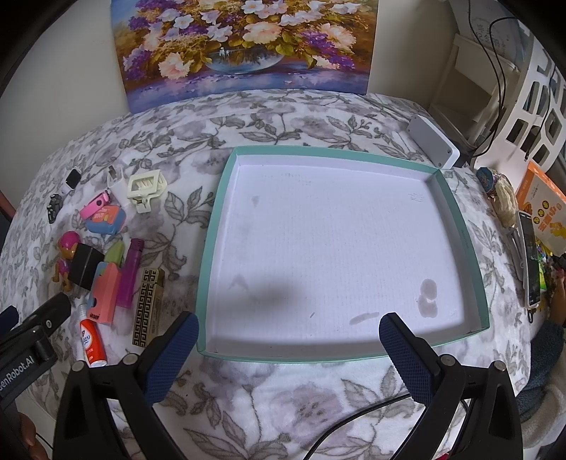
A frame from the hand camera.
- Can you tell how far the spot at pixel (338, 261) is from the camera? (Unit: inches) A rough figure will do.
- Around 8 inches.
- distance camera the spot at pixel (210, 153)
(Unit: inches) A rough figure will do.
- I'd say 11 inches.
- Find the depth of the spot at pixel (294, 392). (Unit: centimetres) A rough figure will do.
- About 16 centimetres from the camera.
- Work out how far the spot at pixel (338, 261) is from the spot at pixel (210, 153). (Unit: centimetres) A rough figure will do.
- Estimated: 23 centimetres.
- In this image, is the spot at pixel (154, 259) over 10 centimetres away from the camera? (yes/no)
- yes
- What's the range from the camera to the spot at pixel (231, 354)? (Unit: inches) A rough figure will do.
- Maybe 7 inches.
